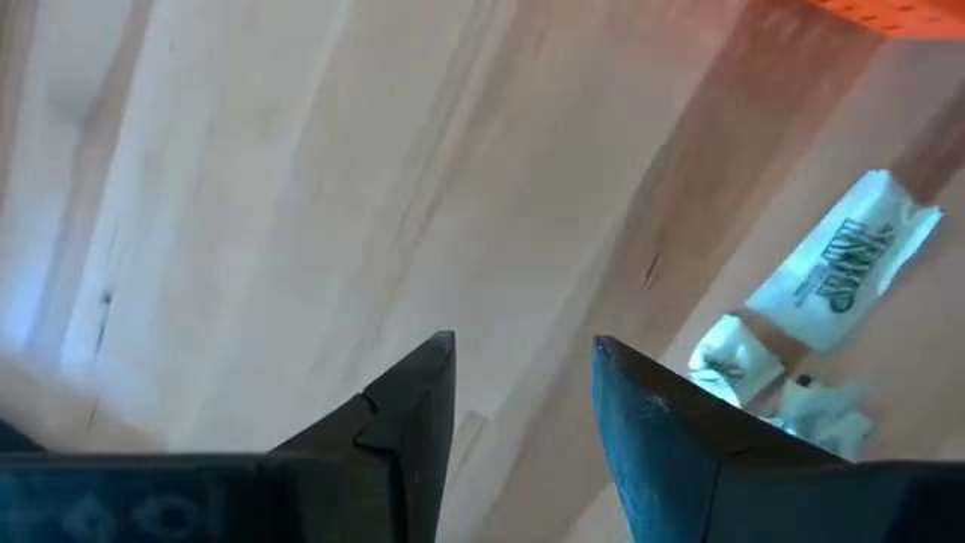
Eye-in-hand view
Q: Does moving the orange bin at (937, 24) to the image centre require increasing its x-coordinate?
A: no
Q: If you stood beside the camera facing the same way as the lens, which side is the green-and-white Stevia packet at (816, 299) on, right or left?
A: right
